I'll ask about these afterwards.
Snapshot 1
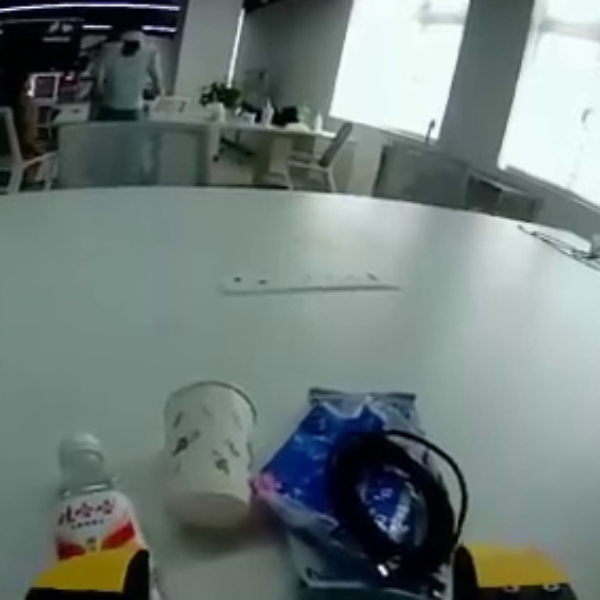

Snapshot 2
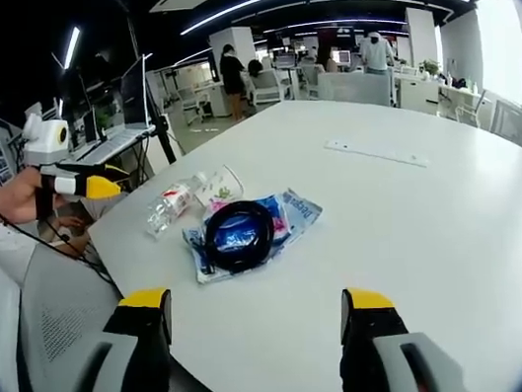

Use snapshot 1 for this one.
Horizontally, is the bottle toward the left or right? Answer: Left
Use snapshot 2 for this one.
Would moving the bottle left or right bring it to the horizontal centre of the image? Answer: Right
